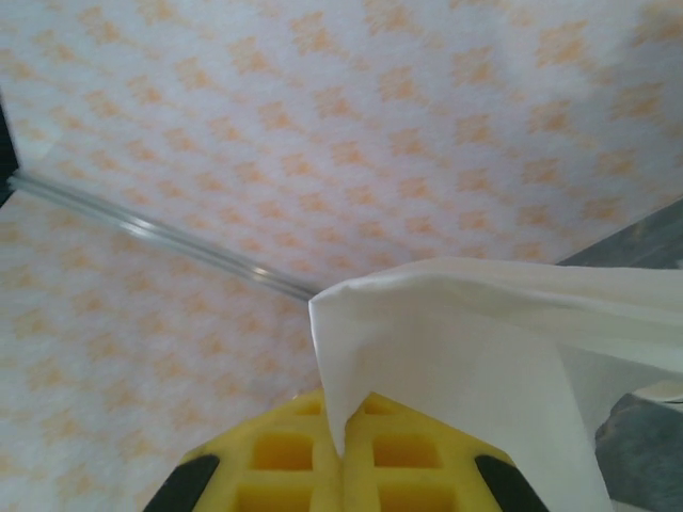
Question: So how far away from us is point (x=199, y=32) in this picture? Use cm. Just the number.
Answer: 51.9

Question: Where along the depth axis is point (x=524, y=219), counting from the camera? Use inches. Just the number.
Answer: 27.0

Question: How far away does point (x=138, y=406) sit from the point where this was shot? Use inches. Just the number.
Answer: 29.7

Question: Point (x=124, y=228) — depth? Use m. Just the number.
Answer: 0.875

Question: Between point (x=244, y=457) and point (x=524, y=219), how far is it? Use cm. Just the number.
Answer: 70.2

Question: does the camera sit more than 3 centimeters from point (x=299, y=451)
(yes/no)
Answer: Yes

